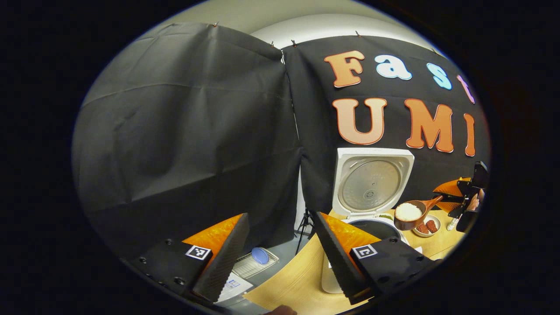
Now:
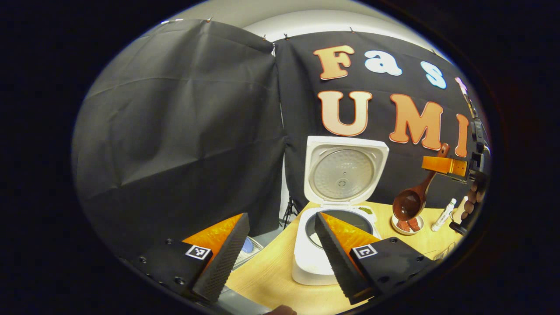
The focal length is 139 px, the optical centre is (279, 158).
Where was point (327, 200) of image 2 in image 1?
[354, 211]
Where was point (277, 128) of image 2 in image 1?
[292, 139]
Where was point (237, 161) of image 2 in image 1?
[255, 174]
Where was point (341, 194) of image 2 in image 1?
[368, 204]
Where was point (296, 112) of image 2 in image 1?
[311, 121]
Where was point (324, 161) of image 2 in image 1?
[354, 173]
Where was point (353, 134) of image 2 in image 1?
[370, 142]
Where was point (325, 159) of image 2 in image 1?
[355, 171]
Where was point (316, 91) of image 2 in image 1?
[330, 100]
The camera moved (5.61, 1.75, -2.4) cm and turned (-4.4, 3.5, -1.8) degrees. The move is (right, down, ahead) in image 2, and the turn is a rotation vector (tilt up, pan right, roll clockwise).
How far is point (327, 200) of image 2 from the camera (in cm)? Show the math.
Same point in image 1: (354, 211)
Lens distortion: too large to triangulate
Depth ≈ 43.8 cm
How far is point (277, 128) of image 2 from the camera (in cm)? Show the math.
Same point in image 1: (292, 139)
Lens distortion: small
Without the rotation = (292, 139) rotated by (4.4, -3.5, 1.8) degrees = (284, 128)
Parallax in x = 284 − 277 = 7 px, too small to triangulate
Depth ≈ 98.7 cm
